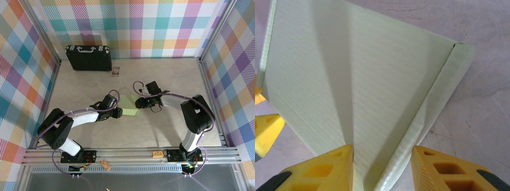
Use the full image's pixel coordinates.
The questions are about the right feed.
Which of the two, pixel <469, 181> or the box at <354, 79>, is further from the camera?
the box at <354, 79>

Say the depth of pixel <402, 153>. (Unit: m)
Pixel <402, 153> sits about 0.074 meters away.

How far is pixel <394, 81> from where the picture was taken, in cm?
It's 7.3 centimeters away.

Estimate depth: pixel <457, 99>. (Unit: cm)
It's roughly 10.1 centimeters from the lens.

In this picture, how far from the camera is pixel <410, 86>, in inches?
The camera is 2.8 inches from pixel <410, 86>.

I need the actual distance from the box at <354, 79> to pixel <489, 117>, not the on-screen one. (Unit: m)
roughly 0.082 meters

